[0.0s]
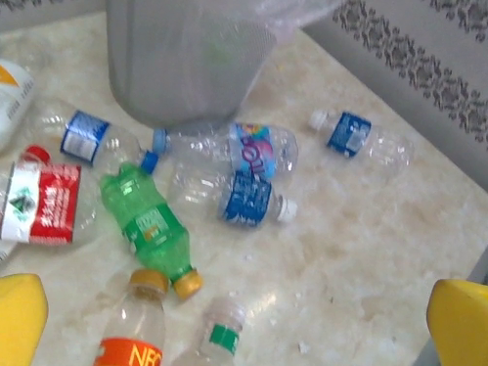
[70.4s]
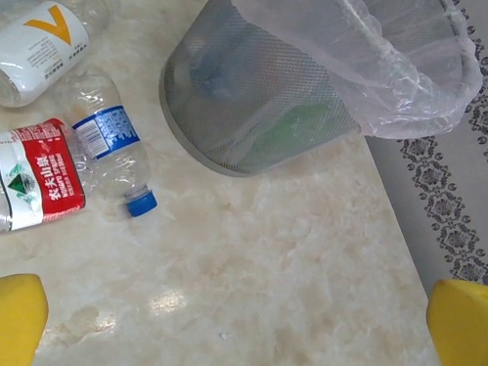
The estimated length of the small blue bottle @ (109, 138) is 16 cm.
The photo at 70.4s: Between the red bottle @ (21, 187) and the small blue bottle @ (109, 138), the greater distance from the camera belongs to the small blue bottle.
